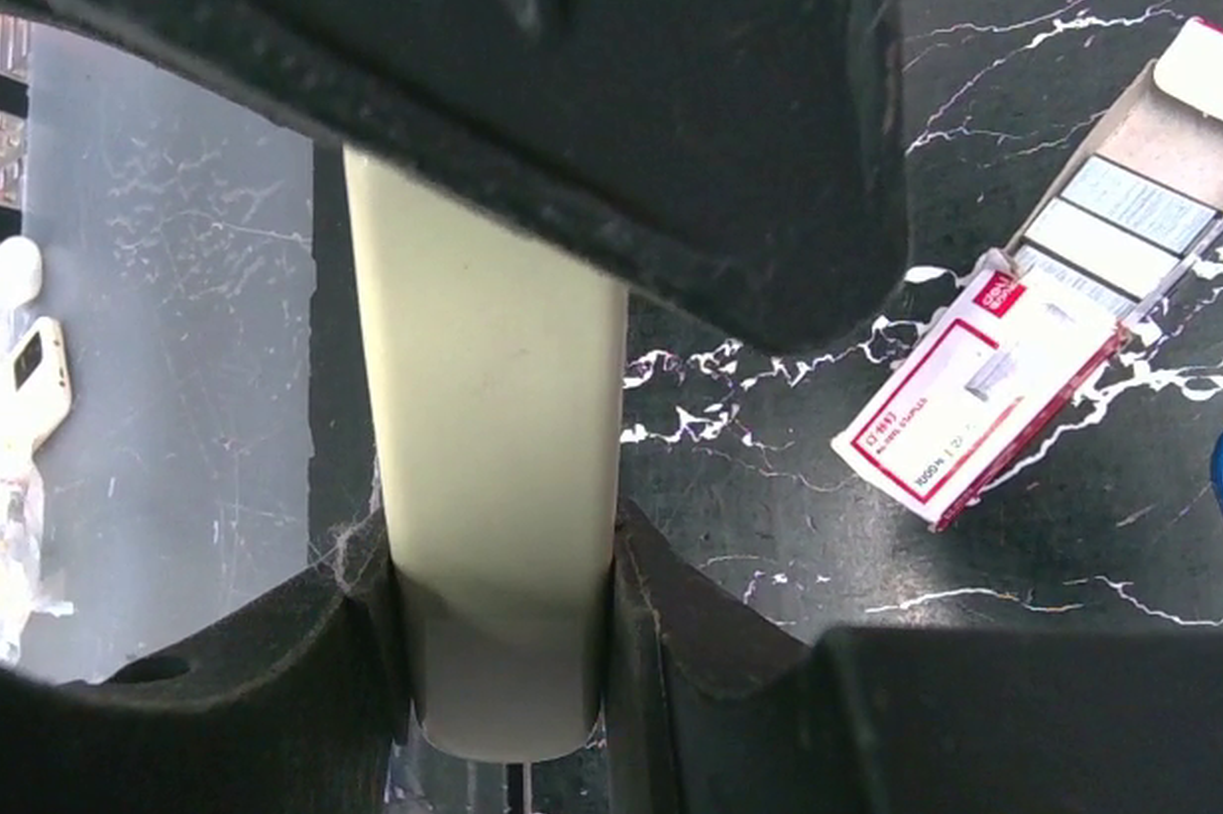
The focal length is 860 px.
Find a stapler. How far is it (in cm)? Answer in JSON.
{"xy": [504, 424], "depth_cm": 9.4}
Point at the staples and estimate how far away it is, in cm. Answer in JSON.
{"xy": [1085, 266], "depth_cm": 21.4}
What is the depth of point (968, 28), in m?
0.246
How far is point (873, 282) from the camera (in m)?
0.063
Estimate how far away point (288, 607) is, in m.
0.093
